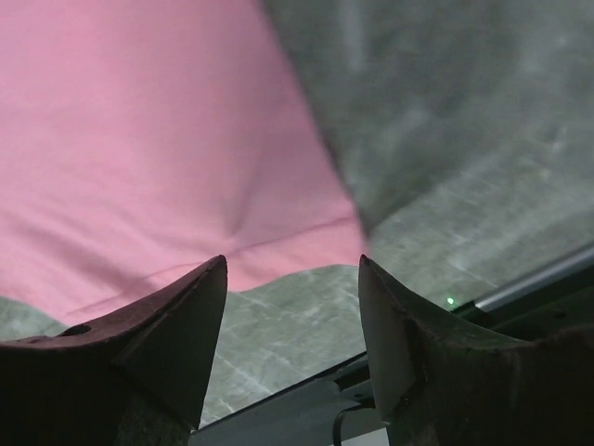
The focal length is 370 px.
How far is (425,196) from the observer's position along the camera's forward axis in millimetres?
145

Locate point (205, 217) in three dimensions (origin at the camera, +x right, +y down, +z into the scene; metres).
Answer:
(-0.041, -0.001, 0.152)

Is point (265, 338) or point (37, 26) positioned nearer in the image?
point (37, 26)

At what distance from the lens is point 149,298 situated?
0.101m

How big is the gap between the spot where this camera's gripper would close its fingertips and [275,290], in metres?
0.043

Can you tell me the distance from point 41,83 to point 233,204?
7.3cm

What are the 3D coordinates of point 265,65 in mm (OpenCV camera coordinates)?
(-12, -47, 109)

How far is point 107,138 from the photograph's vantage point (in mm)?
125

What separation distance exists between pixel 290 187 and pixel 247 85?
0.140 feet

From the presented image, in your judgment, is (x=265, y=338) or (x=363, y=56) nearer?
(x=363, y=56)

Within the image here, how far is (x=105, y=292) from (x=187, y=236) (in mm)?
67

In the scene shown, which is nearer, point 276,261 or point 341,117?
point 341,117

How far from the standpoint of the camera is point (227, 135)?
0.410 ft

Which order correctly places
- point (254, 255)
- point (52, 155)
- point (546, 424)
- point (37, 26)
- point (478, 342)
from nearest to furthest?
point (546, 424) → point (478, 342) → point (37, 26) → point (52, 155) → point (254, 255)

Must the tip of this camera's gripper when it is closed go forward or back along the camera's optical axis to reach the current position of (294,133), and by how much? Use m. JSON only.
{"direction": "back", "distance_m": 0.024}

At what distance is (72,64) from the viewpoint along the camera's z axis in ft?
0.353

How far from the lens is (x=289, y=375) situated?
261 millimetres

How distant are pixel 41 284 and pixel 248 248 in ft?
0.364

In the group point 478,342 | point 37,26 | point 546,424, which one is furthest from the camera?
point 37,26

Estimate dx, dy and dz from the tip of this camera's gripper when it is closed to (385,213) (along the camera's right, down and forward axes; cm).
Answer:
(3.9, -2.2, 0.2)

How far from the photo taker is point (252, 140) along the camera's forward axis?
12.7 centimetres

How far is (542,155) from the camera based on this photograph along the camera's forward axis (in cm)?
13.2

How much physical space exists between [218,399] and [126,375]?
252mm

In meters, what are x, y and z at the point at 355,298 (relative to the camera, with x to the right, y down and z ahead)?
(0.027, 0.041, 0.194)

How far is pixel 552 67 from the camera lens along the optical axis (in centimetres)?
11.0

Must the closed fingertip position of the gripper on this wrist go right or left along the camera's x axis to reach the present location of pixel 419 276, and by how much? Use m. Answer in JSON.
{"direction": "right", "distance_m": 0.063}
